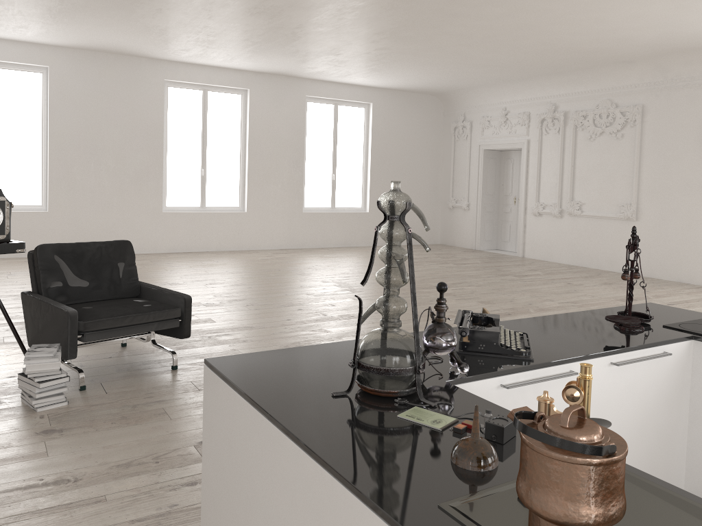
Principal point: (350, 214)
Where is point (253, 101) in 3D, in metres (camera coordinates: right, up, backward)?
(-2.09, 2.42, -12.96)

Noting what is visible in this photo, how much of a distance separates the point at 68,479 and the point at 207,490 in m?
1.33

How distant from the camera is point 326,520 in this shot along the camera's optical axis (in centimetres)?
139

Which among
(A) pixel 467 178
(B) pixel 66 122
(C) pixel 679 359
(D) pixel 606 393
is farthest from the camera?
(A) pixel 467 178

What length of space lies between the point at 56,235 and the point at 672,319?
10.7 meters

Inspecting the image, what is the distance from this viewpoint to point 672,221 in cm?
1049

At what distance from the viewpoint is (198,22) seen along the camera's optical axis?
897 centimetres

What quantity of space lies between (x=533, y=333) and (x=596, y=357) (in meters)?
0.33

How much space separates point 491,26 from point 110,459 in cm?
748

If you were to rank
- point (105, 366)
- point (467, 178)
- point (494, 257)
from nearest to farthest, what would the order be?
point (105, 366), point (494, 257), point (467, 178)

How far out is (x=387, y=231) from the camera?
1.83 metres

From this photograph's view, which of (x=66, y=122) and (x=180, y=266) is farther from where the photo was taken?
(x=66, y=122)

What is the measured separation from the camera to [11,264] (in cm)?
997

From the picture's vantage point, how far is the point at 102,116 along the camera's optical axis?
11.4 m

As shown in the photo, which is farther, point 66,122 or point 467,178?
point 467,178

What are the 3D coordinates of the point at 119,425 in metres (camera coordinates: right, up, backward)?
(-1.41, -1.29, -3.70)

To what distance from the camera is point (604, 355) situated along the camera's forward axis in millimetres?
2423

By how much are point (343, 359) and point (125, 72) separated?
10.8 metres

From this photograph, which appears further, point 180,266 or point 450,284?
point 180,266

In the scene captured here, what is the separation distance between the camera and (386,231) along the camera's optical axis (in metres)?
1.83

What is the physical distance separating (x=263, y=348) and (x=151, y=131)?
25.2 ft

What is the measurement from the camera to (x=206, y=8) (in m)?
8.19

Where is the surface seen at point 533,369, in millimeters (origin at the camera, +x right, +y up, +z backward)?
(668, -569, -2224)
